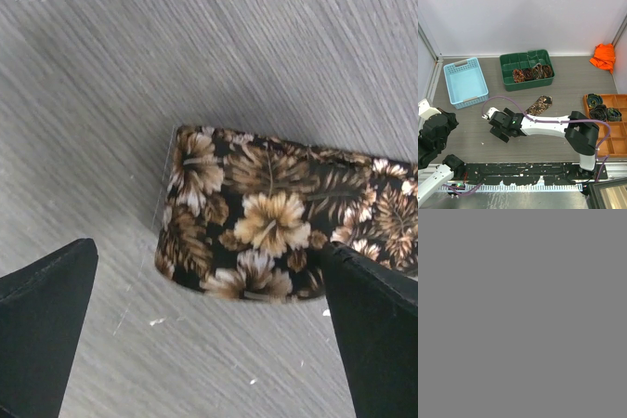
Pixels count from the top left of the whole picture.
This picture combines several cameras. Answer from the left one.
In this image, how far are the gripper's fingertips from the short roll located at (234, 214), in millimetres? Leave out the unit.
17

